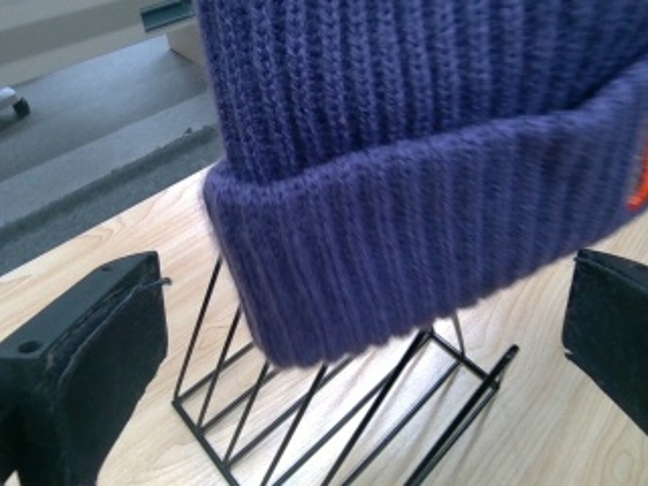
The z-distance from the camera to the cuff seen at (412,233) is 87 millimetres.
Comparing the spot at pixel (646,156) and the spot at pixel (327,108), the more distant object is the spot at pixel (646,156).
Measured in 3D, the distance from the cuff seen at (412,233) to the spot at pixel (23,282) is 420 millimetres.
The photo places the spot at pixel (43,387) at a depth of 61 millimetres.
The segment joining the spot at pixel (383,375) and the spot at pixel (41,25) has a length of 1250 millimetres.
The camera is separated from the spot at pixel (383,375) by 344 millimetres.
Between the spot at pixel (41,25) and the spot at pixel (476,51), the nearer to the camera turns out to be the spot at pixel (476,51).
Along the camera's viewing axis, the spot at pixel (23,282) is 389 millimetres out.
